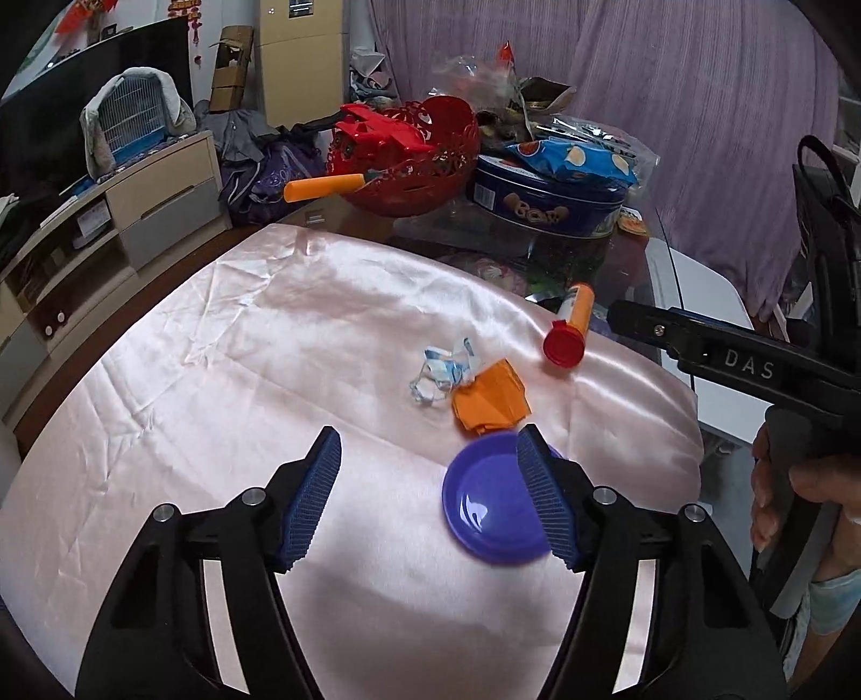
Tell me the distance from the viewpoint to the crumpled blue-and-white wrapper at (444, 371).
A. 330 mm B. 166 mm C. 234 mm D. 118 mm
C.

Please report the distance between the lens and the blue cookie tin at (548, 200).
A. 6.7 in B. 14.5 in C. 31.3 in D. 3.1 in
B.

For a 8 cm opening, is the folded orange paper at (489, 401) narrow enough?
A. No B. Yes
B.

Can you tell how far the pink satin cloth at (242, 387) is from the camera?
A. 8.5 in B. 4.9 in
A.

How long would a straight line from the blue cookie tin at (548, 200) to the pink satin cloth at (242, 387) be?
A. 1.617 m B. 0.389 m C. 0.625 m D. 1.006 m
B.

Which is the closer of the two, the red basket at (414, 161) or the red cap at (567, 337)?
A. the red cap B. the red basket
A.

